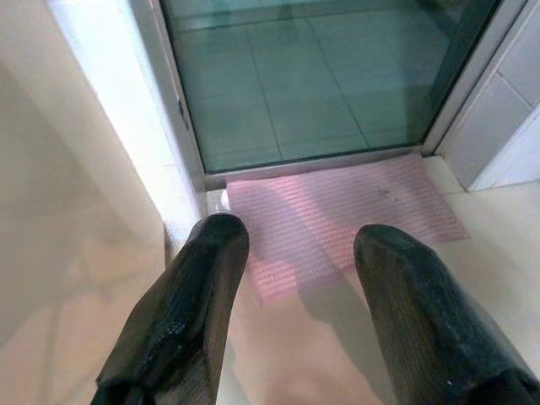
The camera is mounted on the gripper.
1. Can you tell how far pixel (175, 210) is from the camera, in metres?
0.732 metres.
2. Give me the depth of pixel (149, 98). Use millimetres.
472 millimetres.
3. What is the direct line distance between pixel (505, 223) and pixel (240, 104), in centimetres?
72.1 centimetres.
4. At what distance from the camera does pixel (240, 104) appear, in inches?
31.8 inches.
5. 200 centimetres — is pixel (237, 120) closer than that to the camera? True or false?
True.
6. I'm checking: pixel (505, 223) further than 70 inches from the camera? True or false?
False.
